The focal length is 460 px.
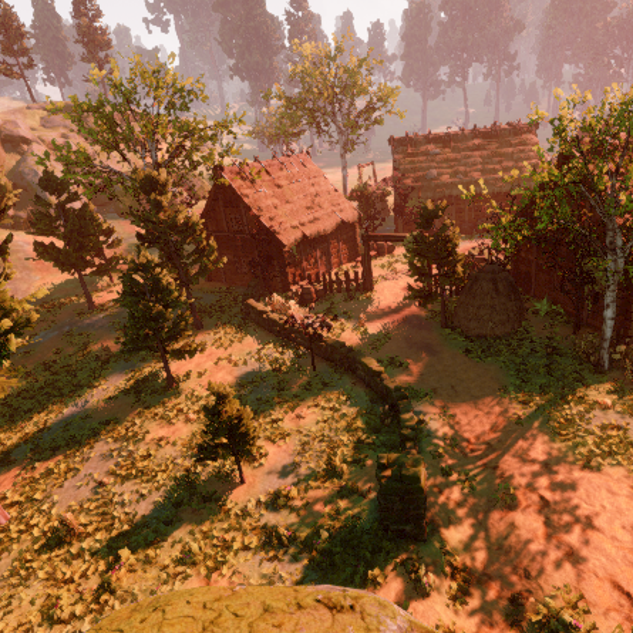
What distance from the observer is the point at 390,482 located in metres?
10.9

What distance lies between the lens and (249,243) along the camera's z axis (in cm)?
3013

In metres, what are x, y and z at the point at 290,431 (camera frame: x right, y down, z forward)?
(-0.87, 4.20, 16.71)

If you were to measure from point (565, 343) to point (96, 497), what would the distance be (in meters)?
18.9

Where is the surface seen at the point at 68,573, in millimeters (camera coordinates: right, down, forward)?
(-6371, 6695, 12375)

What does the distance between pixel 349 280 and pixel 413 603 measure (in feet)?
65.7

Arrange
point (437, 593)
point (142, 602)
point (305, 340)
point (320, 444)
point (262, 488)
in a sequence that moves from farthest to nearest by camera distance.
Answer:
point (305, 340)
point (320, 444)
point (262, 488)
point (437, 593)
point (142, 602)

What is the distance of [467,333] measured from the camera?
21205 mm

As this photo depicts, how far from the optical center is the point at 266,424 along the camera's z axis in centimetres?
1737

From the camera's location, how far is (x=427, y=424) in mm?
15805

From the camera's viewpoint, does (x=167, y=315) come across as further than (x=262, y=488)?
Yes

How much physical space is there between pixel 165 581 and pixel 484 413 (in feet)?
37.3

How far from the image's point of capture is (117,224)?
1966 inches

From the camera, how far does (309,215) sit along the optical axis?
3056 cm

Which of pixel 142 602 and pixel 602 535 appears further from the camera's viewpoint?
pixel 602 535

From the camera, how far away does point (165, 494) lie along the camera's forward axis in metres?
14.9

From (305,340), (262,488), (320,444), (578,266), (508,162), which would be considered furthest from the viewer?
(508,162)

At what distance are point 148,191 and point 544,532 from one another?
22.2m

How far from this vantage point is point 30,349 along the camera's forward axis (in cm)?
2880

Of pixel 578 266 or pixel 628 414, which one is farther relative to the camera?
pixel 578 266

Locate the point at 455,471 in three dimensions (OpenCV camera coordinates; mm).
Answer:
(4405, 4856, 13942)

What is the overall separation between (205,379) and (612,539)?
16.2 metres

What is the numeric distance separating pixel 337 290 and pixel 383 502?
60.4 feet
